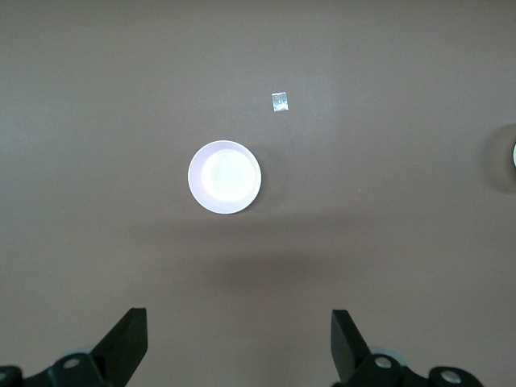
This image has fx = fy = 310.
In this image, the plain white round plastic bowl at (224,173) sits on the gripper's left.
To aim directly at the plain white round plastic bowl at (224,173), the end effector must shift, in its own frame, up.
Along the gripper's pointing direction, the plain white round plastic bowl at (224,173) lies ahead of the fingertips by 39.1 cm.
